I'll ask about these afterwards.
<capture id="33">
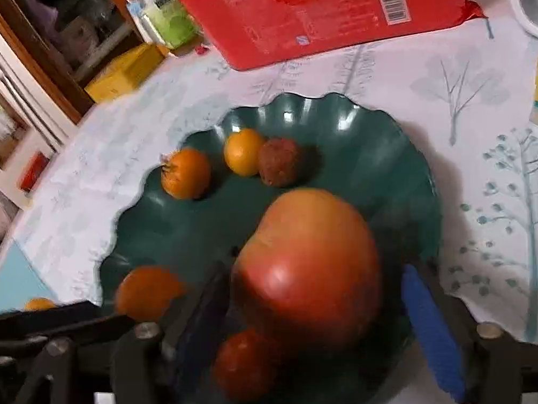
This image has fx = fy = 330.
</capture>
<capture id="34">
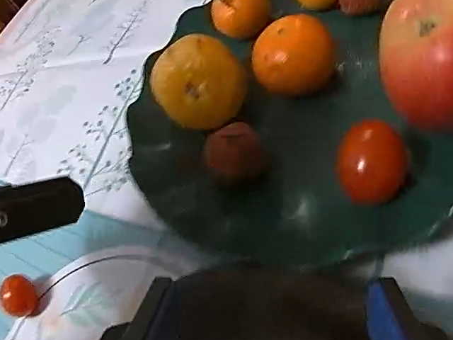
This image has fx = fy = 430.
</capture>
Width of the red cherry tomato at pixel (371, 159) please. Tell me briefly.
Somewhere near 3.0 centimetres.
